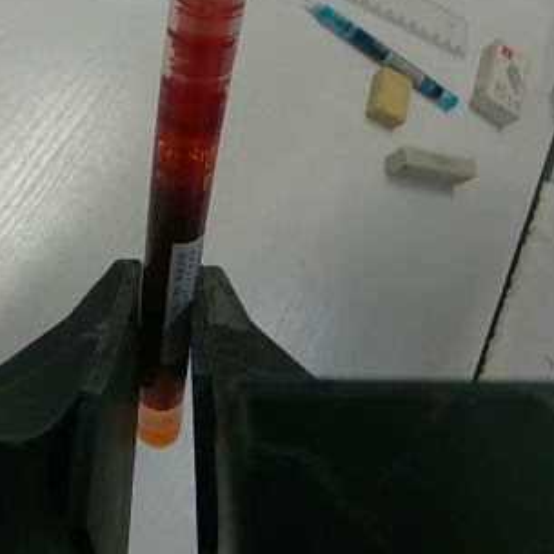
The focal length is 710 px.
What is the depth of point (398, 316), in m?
0.40
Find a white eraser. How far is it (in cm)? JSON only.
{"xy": [502, 77], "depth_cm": 48.0}
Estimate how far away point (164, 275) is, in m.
0.12
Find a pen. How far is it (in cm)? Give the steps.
Pixel: (327, 17)
Opposite edges: (310, 4), (454, 104)
Span in the image = sqrt((454 - 310)**2 + (104 - 4)**2) = 175 px
Real span ~ 11.6 cm
Depth = focal length * real span / span in the image = 710 * 11.6 / 175 = 47.1 cm
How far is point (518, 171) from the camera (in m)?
0.48
